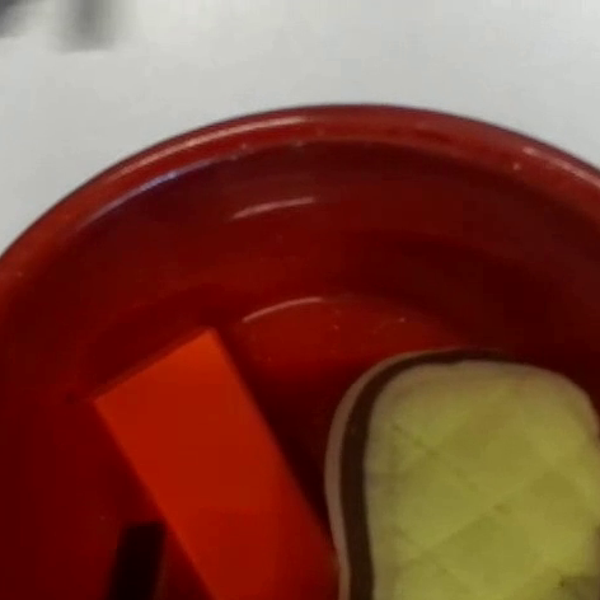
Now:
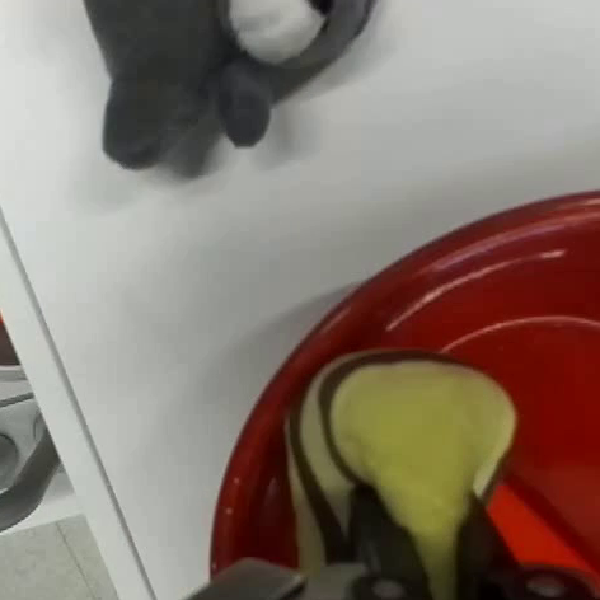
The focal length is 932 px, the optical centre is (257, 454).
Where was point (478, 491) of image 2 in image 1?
moved
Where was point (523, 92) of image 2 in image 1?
[351, 51]
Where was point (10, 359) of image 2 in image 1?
out of view
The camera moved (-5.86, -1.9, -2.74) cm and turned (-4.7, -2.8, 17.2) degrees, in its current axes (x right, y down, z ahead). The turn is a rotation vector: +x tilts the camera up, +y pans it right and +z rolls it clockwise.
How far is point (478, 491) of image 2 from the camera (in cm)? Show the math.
Same point in image 1: it moved, so can't triangulate
Depth by eye ≈ 16.3 cm
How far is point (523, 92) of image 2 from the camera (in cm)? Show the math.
Same point in image 1: (351, 51)
Lens distortion: small
With the camera's turn undone = (351, 51) rotated by (4.7, 2.8, -17.2) degrees = (260, -61)
Parallax in x = 260 - 523 = -263 px
Pixels from centre = 260 - 257 = 3 px
Depth = (focal length × move right - pixels from centre × move ahead) / parallax = (932 × (-5.86) - 3 × (-2.74)) / (-263) = (-5461.52 - (-8.22)) / (-263) = -5453.3 / (-263) = 20.7 cm
